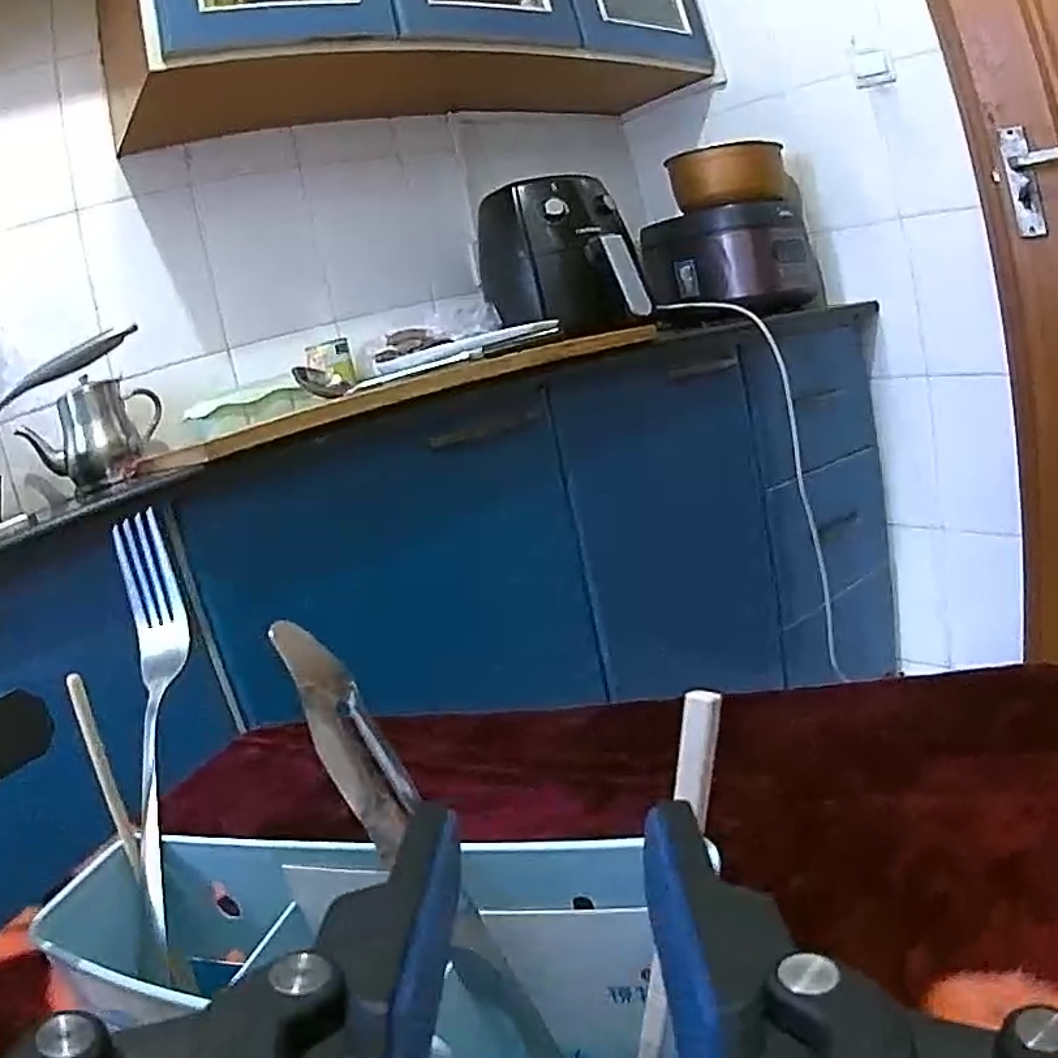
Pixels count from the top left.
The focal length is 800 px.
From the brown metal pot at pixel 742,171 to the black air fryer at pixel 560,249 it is 39.1 centimeters.
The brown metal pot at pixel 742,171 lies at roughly 120.6 centimeters from the camera.
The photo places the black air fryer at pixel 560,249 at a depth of 113.3 centimeters.
